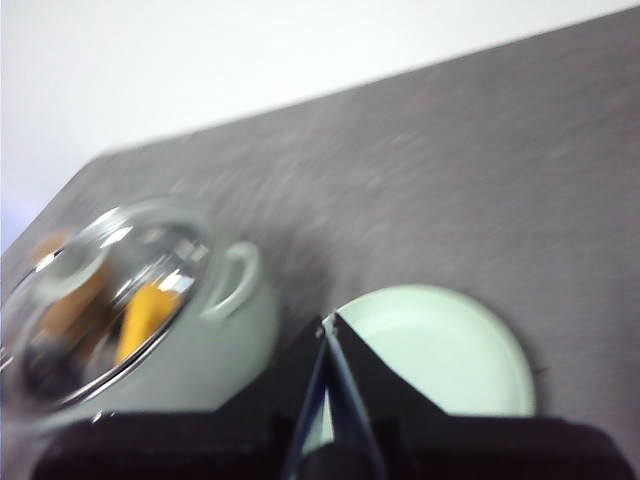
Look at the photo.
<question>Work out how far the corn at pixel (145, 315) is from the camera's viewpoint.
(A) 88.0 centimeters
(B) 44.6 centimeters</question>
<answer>B</answer>
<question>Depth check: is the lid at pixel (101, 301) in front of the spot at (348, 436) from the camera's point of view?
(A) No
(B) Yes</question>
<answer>A</answer>
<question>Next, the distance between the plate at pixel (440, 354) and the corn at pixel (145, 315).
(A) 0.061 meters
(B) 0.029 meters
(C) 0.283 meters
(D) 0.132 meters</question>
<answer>C</answer>
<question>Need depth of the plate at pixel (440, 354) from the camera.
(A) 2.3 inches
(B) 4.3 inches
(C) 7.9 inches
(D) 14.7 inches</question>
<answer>D</answer>
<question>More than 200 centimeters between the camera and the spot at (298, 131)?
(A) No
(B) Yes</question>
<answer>A</answer>
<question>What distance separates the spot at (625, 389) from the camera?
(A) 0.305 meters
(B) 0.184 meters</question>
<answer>A</answer>
